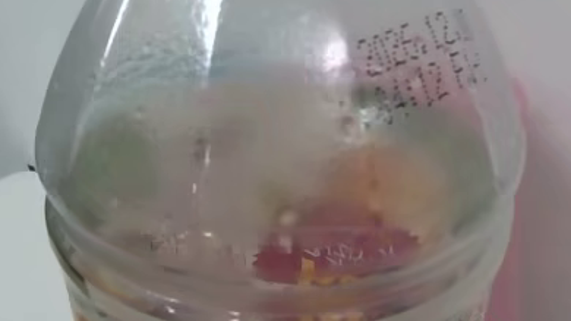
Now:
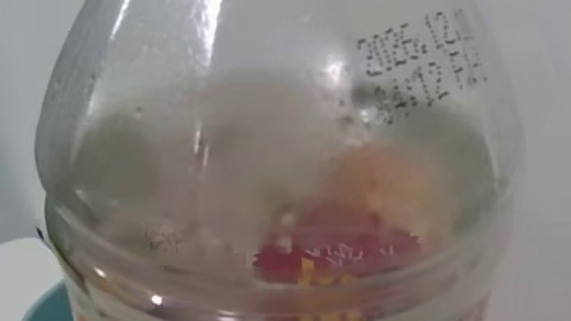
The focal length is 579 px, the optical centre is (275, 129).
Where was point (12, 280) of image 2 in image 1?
[19, 204]
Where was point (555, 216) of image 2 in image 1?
out of view
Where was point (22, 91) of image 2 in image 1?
[9, 21]
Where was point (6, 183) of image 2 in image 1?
out of view
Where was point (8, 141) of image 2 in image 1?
out of view
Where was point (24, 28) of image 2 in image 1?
out of view
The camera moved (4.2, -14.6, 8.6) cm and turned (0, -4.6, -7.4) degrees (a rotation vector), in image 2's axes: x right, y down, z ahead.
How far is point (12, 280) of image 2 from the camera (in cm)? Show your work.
Match in image 1: (19, 204)
Lens distortion: small
Without the rotation = (19, 204) rotated by (0, 4.6, 7.4) degrees = (65, 172)
Shift in y = 172 - 280 = -108 px
Pixels from centre = 172 - 129 = 43 px
Depth = (focal length × move down - pixels from centre × move ahead) / shift = (579 × (-14.6) - 43 × 8.6) / (-108) = (-8453.4 - 369.8) / (-108) = -8823.2 / (-108) = 81.7 cm
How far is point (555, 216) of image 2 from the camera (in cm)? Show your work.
Match in image 1: out of view, so can't triangulate
Depth by eye ≈ 24.6 cm
